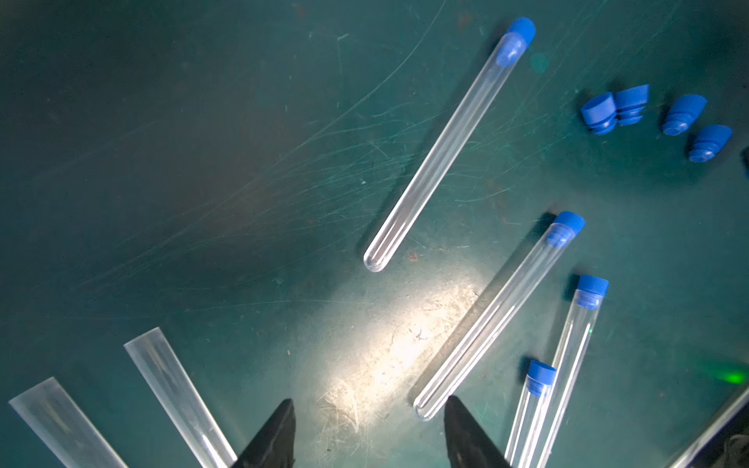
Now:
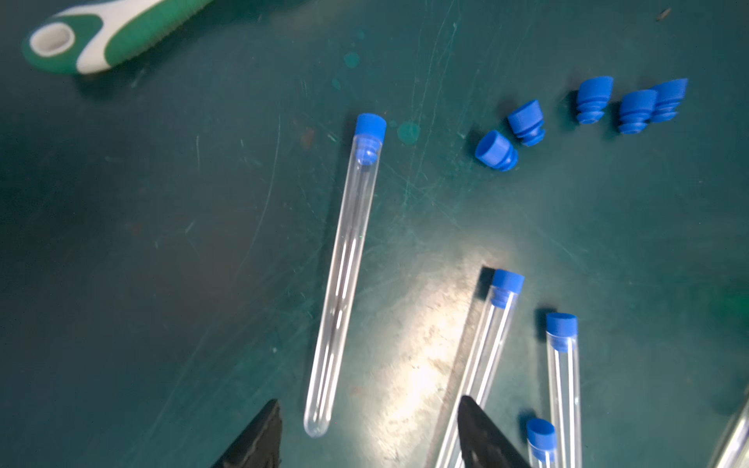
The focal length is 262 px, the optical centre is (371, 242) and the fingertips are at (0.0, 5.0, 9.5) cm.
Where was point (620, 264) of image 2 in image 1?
[648, 267]
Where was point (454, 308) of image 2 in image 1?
[514, 231]
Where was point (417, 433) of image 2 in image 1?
[443, 322]
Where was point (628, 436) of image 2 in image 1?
[600, 419]
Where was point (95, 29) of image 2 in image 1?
out of view
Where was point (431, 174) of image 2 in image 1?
[541, 107]
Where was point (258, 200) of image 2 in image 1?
[405, 47]
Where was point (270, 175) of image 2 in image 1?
[423, 32]
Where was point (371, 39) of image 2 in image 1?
out of view
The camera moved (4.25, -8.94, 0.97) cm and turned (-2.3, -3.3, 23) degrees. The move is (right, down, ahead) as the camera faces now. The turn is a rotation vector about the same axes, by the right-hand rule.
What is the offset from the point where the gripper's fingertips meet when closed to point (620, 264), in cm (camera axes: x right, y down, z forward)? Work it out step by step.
Same point in image 1: (648, 267)
Lens distortion: small
With the camera's turn undone = (648, 267) rotated by (2.3, 3.3, -23) degrees = (668, 137)
Disparity in y = 137 - 264 = -127 px
Pixels from centre = 137 - 242 = -105 px
Depth = (focal length × move down - pixels from centre × move ahead) / disparity = (262 × (-8.94) - (-105) × 0.97) / (-127) = (-2342.28 - (-101.85)) / (-127) = -2240.43 / (-127) = 17.6 cm
Right of the camera ≈ 16.8 cm
Down from the camera ≈ 1.3 cm
Offset = (right, down, depth) - fingertips = (16.8, 1.3, 17.6) - (0.0, 5.0, 9.5) = (16.8, -3.7, 8.1) cm
Between the fingers? no
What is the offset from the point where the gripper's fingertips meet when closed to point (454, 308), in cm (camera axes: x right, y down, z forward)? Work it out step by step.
Same point in image 1: (514, 231)
Lens distortion: small
With the camera's turn undone = (514, 231) rotated by (2.3, 3.3, -23) degrees = (516, 160)
Disparity in y = 160 - 308 = -148 px
Pixels from centre = 160 - 242 = -82 px
Depth = (focal length × move down - pixels from centre × move ahead) / disparity = (262 × (-8.94) - (-82) × 0.97) / (-148) = (-2342.28 - (-79.54)) / (-148) = -2262.74 / (-148) = 15.3 cm
Right of the camera ≈ 4.8 cm
Down from the camera ≈ 3.6 cm
Offset = (right, down, depth) - fingertips = (4.8, 3.6, 15.3) - (0.0, 5.0, 9.5) = (4.8, -1.4, 5.8) cm
Between the fingers? no
